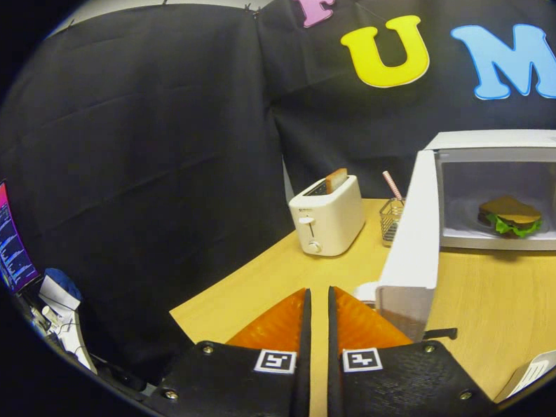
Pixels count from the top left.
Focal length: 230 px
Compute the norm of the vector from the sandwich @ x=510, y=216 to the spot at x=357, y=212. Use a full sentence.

The actual distance between the sandwich @ x=510, y=216 and the spot at x=357, y=212 is close to 14.2 inches.

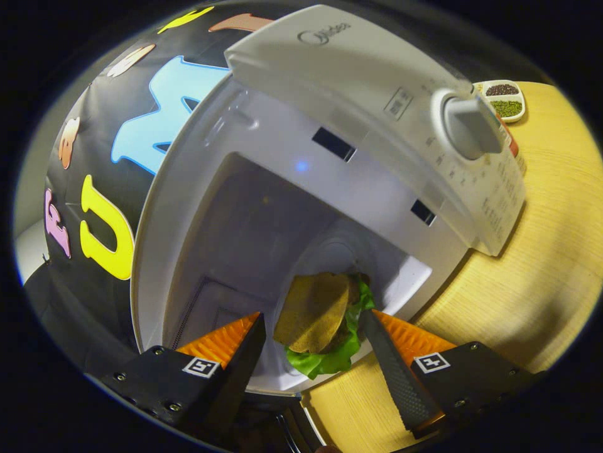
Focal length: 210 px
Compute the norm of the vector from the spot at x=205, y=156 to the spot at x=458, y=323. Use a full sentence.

The actual distance between the spot at x=205, y=156 and the spot at x=458, y=323 is close to 8.7 inches.

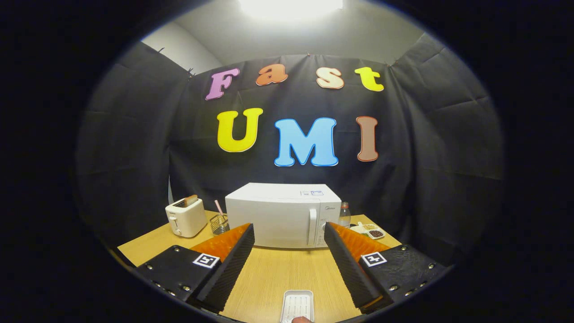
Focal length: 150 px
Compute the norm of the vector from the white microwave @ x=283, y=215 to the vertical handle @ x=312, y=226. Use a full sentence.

The actual distance between the white microwave @ x=283, y=215 and the vertical handle @ x=312, y=226 is close to 4.1 inches.

